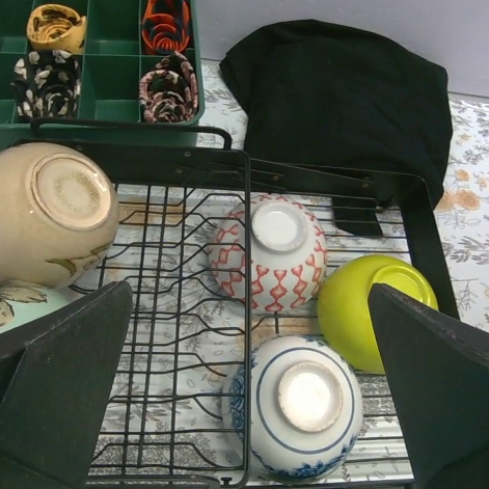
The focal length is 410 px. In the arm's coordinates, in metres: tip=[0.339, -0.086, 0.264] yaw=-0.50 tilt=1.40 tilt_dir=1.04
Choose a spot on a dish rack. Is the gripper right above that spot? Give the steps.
Dish rack: at (163, 437)
Where the gripper would land: (206, 399)
Gap right in the picture ≈ -0.034 m
Gap up in the picture ≈ -0.031 m
Picture right, in the arm's axes = (cos(yaw), sin(yaw)) = (cos(-0.50), sin(-0.50)) = (0.878, -0.479)
Picture up, in the arm's axes = (-sin(yaw), cos(yaw)) = (0.479, 0.878)
Move = gap right * picture right + gap up * picture up = -0.034 * (0.878, -0.479) + (-0.031) * (0.479, 0.878) = (-0.045, -0.011) m
Target = tip + move = (0.339, -0.086) + (-0.045, -0.011) = (0.294, -0.097) m
Distance to move = sqrt((-0.045)^2 + (-0.011)^2) = 0.046 m
Lined up (within 0.02 m)? 0.046 >= 0.02, so no
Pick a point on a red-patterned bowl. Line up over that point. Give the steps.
Red-patterned bowl: at (288, 249)
Where the gripper would land: (206, 399)
Gap right in the picture ≈ 0.056 m
Gap up in the picture ≈ 0.108 m
Picture right, in the arm's axes = (cos(yaw), sin(yaw)) = (cos(-0.50), sin(-0.50)) = (0.878, -0.479)
Picture up, in the arm's axes = (-sin(yaw), cos(yaw)) = (0.479, 0.878)
Move = gap right * picture right + gap up * picture up = 0.056 * (0.878, -0.479) + 0.108 * (0.479, 0.878) = (0.101, 0.068) m
Target = tip + move = (0.339, -0.086) + (0.101, 0.068) = (0.440, -0.018) m
Distance to move = sqrt(0.101^2 + 0.068^2) = 0.122 m
Lined up before the move (within 0.02 m)? 0.122 >= 0.02, so no
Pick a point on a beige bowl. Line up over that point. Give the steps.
Beige bowl: at (36, 208)
Where the gripper would land: (206, 399)
Gap right in the picture ≈ -0.127 m
Gap up in the picture ≈ 0.095 m
Picture right, in the arm's axes = (cos(yaw), sin(yaw)) = (cos(-0.50), sin(-0.50)) = (0.878, -0.479)
Picture up, in the arm's axes = (-sin(yaw), cos(yaw)) = (0.479, 0.878)
Move = gap right * picture right + gap up * picture up = -0.127 * (0.878, -0.479) + 0.095 * (0.479, 0.878) = (-0.066, 0.144) m
Target = tip + move = (0.339, -0.086) + (-0.066, 0.144) = (0.273, 0.058) m
Distance to move = sqrt((-0.066)^2 + 0.144^2) = 0.158 m
Lined up before the move (within 0.02 m)? 0.158 >= 0.02, so no
